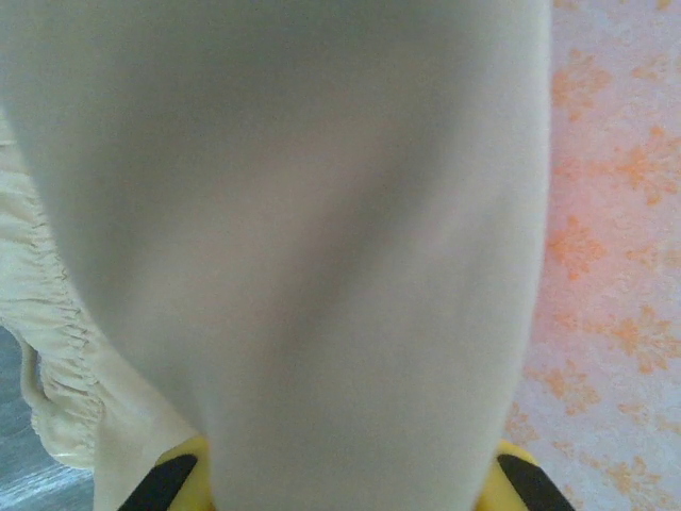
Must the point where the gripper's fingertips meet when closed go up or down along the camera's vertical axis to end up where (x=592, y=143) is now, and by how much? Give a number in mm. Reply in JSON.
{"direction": "up", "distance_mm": 127}

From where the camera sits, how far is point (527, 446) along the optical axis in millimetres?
453

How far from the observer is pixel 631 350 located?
34.7 centimetres

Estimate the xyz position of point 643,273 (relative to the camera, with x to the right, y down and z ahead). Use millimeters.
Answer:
(240, 17, 331)

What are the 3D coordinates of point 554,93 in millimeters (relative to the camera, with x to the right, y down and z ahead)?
(186, -141, 365)

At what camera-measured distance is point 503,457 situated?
6.3cm

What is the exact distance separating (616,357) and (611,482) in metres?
0.12

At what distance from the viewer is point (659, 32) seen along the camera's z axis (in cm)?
29.7

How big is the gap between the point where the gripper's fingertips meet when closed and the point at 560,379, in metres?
0.39

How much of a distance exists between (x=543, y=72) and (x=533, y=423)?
0.35m

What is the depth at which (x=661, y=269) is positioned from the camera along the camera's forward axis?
1.049 ft

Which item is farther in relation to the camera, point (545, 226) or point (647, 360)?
point (545, 226)

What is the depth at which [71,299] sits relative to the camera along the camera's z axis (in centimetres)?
21.1

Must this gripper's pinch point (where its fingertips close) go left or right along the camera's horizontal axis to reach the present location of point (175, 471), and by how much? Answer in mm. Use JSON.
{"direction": "left", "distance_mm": 25}

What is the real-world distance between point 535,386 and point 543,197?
19.9cm

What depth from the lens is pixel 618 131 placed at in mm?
328

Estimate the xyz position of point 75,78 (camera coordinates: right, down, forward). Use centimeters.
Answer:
(-13.3, -8.5, 20.2)

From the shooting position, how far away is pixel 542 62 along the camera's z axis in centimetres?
36.2

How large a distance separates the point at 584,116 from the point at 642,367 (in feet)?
0.71

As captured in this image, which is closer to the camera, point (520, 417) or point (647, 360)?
point (647, 360)

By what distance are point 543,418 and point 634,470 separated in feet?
0.28

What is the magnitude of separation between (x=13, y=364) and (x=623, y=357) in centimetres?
44.6

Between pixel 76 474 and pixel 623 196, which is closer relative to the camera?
pixel 76 474

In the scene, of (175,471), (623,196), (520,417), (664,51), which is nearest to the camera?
(175,471)

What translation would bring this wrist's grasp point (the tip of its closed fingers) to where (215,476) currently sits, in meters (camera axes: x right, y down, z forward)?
(-0.019, -0.003, -0.035)

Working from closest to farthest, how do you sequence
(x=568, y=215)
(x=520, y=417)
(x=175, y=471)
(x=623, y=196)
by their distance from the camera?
(x=175, y=471)
(x=623, y=196)
(x=568, y=215)
(x=520, y=417)

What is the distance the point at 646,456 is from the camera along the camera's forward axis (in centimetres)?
35.2
